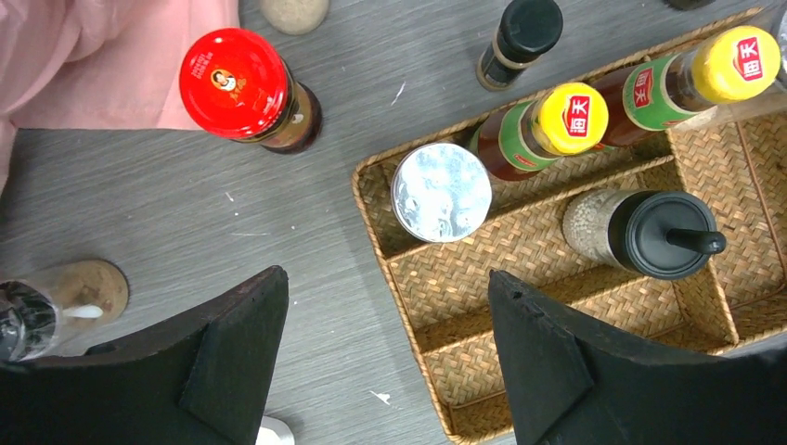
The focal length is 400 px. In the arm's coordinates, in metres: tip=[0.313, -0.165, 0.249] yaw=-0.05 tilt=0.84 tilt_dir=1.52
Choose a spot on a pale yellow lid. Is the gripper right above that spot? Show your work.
Pale yellow lid: pixel (736, 64)
Where the gripper would land: (392, 235)
Error right in the image ~ 0.159 m
Error up in the image ~ 0.089 m
Image right, in the arm's axes = (cos(yaw), sin(yaw)) = (cos(-0.05), sin(-0.05)) = (0.999, -0.050)
Image up, in the arm's axes = (-sin(yaw), cos(yaw)) = (0.050, 0.999)
Move = error right * image right + error up * image up = 0.159 * (0.999, -0.050) + 0.089 * (0.050, 0.999) = (0.163, 0.081) m
New position = tip + move = (0.313, -0.165) + (0.163, 0.081) = (0.476, -0.084) m
Distance to move = sqrt(0.163**2 + 0.081**2) = 0.182 m
Lined up (within 0.02 m)? 0.182 >= 0.02, so no
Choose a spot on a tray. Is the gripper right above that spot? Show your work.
Tray: pixel (709, 312)
Where the gripper would land: (392, 235)
Error right in the image ~ 0.273 m
Error up in the image ~ -0.065 m
Image right, in the arm's axes = (cos(yaw), sin(yaw)) = (cos(-0.05), sin(-0.05)) = (0.999, -0.050)
Image up, in the arm's axes = (-sin(yaw), cos(yaw)) = (0.050, 0.999)
Move = error right * image right + error up * image up = 0.273 * (0.999, -0.050) + (-0.065) * (0.050, 0.999) = (0.269, -0.079) m
New position = tip + move = (0.313, -0.165) + (0.269, -0.079) = (0.582, -0.244) m
Distance to move = sqrt(0.269**2 + (-0.079)**2) = 0.280 m
Lined up (within 0.02 m)? 0.280 >= 0.02, so no
